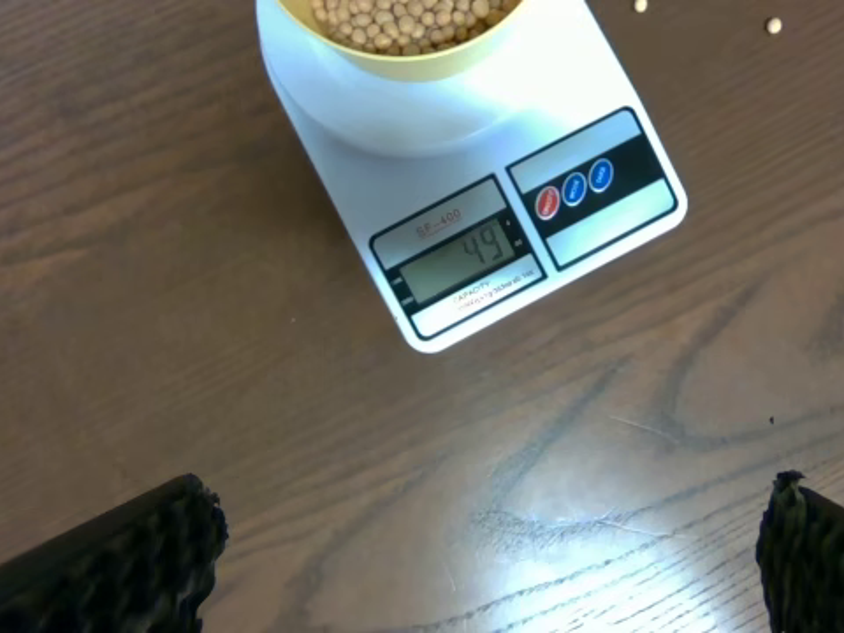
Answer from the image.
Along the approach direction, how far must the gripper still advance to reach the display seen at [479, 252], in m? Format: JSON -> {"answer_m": 0.185}
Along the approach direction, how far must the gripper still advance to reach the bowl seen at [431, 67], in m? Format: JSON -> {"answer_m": 0.175}
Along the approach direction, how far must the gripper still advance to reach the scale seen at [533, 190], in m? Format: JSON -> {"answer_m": 0.198}
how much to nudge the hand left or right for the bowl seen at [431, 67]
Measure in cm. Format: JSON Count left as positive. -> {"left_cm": 2.6}
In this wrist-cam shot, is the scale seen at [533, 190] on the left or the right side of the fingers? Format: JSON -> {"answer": "right"}
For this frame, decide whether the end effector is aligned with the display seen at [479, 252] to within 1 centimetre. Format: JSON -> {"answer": false}
